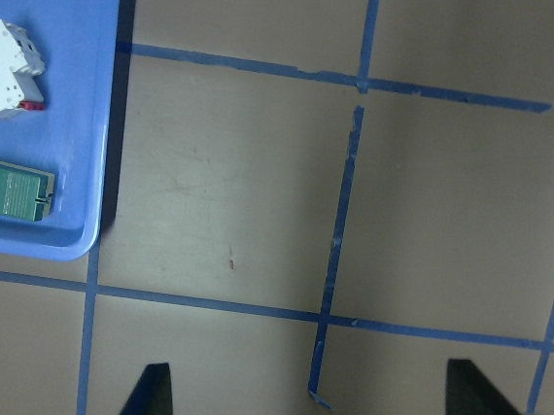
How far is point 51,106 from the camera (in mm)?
424

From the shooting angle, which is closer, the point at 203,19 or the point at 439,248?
the point at 203,19

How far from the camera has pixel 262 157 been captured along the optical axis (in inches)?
17.38

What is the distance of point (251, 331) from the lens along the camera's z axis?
0.47 m

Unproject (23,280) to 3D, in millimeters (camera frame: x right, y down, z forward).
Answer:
(-258, 74, 454)

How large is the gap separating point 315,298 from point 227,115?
20.6cm

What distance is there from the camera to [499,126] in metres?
0.44

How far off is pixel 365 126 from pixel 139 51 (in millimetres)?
226

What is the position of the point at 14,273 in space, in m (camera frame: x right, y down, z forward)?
(-0.267, 0.067, 0.452)

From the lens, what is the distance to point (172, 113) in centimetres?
43.2

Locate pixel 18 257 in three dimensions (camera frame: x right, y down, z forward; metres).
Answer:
(-0.260, 0.050, 0.450)

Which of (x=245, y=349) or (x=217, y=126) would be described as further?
(x=245, y=349)

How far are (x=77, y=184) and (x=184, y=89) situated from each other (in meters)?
0.14

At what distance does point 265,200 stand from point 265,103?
0.309 feet

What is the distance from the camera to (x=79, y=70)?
0.42 metres

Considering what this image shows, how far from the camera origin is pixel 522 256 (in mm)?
466

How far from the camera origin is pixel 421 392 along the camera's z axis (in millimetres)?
488

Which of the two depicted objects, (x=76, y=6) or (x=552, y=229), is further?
(x=552, y=229)

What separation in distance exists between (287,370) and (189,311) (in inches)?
4.81

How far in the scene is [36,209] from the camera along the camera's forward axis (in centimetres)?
41.4

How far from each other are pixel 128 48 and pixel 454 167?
334mm
